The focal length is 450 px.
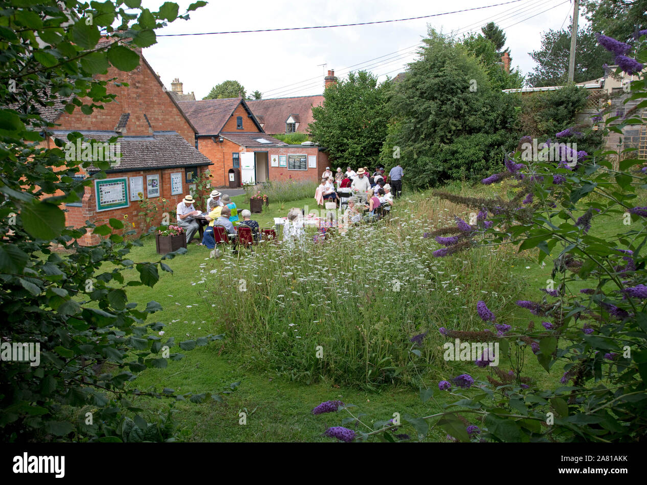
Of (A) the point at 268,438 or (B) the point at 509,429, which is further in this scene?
(A) the point at 268,438

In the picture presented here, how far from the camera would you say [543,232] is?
5.95 ft

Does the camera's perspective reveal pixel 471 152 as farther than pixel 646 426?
Yes

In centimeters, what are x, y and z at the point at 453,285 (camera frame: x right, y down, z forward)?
(194, 63, 671)

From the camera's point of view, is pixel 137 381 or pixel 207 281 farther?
pixel 207 281

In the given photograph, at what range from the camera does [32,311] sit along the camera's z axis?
72.8 inches

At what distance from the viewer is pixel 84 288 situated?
7.43ft

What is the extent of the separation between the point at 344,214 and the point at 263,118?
47.1 meters

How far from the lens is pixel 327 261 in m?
6.83

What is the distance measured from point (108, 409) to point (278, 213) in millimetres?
16117

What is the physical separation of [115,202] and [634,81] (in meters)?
13.9

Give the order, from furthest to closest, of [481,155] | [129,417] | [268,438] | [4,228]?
[481,155], [268,438], [129,417], [4,228]

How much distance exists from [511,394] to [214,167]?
33284mm

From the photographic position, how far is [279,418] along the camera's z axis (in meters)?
4.24

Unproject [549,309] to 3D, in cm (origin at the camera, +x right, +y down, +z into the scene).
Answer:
(115, 34, 230)

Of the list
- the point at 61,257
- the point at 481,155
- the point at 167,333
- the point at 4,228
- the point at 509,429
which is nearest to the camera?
the point at 509,429

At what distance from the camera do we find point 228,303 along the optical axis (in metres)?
6.49

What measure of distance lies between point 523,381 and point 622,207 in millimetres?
1068

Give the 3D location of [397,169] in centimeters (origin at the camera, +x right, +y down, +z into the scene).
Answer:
(329, -325, 2000)

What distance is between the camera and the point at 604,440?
154 centimetres

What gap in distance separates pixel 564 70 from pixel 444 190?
46633 mm

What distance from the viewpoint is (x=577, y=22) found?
2359 cm

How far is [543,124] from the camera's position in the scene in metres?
17.2
